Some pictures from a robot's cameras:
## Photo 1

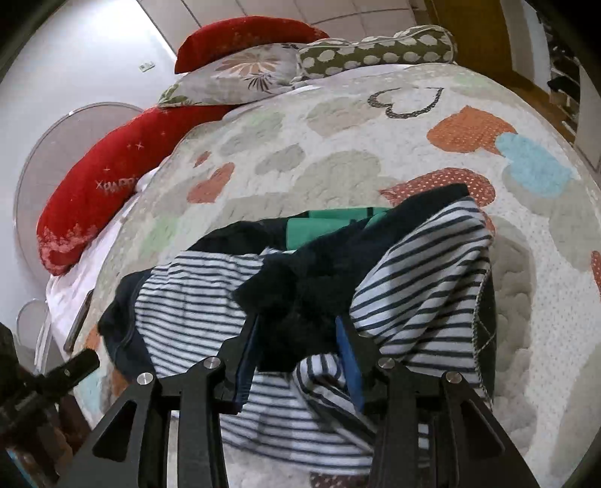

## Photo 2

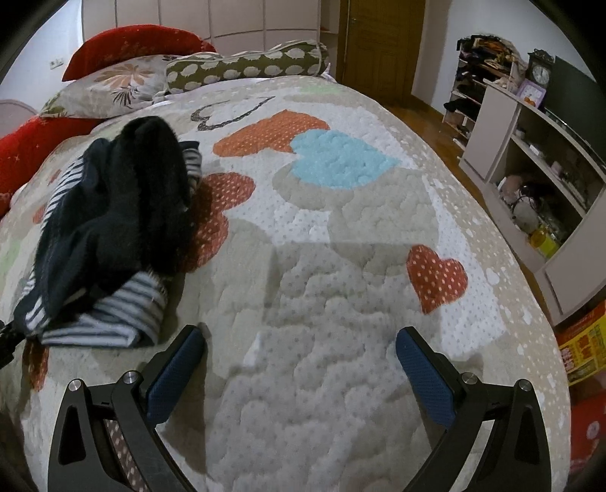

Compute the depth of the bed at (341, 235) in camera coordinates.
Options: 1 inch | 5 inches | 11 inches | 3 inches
5 inches
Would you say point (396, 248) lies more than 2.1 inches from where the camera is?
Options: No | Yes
Yes
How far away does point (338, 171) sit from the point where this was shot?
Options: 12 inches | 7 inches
7 inches
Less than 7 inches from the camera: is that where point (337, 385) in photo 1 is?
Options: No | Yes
Yes
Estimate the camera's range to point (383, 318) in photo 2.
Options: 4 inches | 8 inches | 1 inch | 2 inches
4 inches
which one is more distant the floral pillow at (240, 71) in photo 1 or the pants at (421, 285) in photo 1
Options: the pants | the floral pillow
the floral pillow
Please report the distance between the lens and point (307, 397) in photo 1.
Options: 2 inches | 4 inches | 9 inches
4 inches
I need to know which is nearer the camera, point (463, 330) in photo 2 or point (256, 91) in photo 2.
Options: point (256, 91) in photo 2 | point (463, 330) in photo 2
point (463, 330) in photo 2
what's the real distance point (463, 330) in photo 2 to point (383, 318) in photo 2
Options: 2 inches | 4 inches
2 inches
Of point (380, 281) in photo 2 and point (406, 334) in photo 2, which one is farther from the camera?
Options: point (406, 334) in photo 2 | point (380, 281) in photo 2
point (380, 281) in photo 2
